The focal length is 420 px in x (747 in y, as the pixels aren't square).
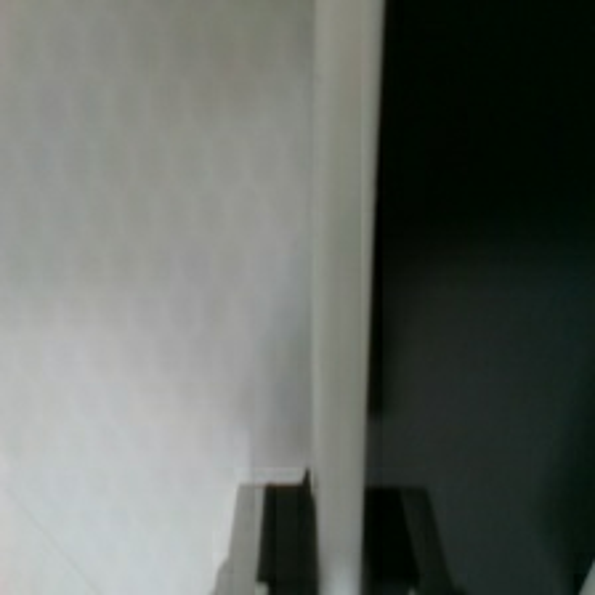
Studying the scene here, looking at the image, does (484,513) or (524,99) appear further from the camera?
(484,513)

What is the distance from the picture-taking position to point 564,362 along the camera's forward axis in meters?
0.099

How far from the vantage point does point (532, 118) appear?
0.087 m

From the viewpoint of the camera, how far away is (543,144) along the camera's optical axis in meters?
0.088

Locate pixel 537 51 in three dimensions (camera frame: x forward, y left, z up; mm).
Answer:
(84, -47, 27)

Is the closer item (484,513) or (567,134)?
(567,134)

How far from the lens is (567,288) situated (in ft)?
0.310

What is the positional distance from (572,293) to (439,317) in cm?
2.9

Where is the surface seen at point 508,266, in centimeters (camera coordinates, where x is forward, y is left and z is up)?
(9.4, -4.6, 0.3)

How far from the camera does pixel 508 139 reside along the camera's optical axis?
0.288 feet

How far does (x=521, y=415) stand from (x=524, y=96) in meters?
0.043

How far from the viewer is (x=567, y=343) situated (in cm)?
9.7

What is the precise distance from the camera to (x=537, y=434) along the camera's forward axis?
0.103 meters

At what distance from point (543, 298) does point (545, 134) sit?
0.070 feet

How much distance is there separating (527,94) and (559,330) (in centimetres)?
3.3

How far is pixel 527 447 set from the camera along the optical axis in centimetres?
10.4

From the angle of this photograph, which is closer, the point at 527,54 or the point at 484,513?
the point at 527,54

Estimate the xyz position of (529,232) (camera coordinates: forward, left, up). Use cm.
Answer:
(9.2, -5.0, 0.7)

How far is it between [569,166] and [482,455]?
4.3 cm

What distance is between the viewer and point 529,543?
0.110 m

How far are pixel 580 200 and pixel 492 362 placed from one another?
27 millimetres
